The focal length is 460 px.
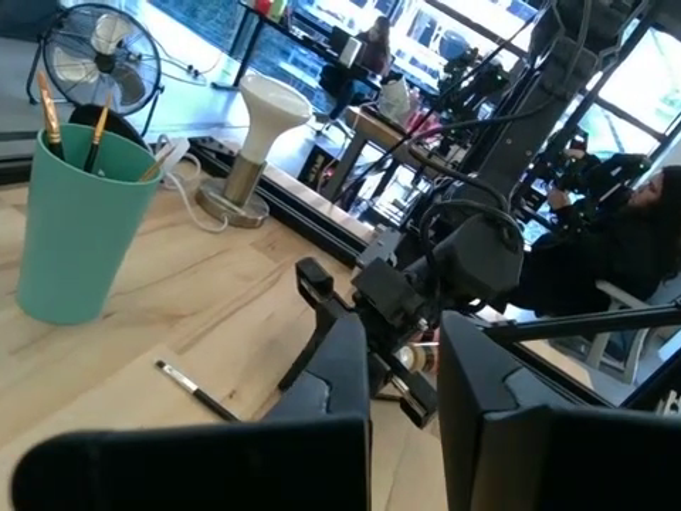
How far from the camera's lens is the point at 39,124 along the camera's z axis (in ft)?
7.404

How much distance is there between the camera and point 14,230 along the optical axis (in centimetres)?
40.0

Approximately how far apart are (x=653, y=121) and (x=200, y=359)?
14.686 feet

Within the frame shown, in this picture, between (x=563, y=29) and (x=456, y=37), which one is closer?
(x=563, y=29)

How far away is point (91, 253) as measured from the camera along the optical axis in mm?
315

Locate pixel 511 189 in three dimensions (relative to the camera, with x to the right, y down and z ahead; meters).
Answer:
(0.169, -0.065, 0.450)

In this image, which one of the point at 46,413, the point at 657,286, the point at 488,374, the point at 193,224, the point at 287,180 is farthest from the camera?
the point at 657,286

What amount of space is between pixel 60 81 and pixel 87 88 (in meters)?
0.133

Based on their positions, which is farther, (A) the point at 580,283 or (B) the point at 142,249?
(A) the point at 580,283

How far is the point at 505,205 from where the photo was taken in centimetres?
43.3

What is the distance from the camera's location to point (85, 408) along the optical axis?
29.9cm

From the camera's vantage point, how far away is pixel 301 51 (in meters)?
3.879

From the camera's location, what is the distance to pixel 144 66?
257.0 cm

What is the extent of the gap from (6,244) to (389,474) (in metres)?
0.368

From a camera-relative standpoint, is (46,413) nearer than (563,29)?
Yes

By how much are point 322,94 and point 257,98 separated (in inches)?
138.54

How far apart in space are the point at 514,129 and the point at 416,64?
3.570 meters

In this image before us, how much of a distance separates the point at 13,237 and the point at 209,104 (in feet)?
11.425

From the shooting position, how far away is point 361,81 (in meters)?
3.649

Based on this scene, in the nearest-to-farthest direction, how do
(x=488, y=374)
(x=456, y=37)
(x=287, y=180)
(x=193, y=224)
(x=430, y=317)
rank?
(x=488, y=374)
(x=430, y=317)
(x=193, y=224)
(x=287, y=180)
(x=456, y=37)

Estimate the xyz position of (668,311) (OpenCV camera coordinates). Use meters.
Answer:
(0.400, 0.068, 0.543)

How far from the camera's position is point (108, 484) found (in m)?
0.038

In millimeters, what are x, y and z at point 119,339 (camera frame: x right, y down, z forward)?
(-171, 65, 358)
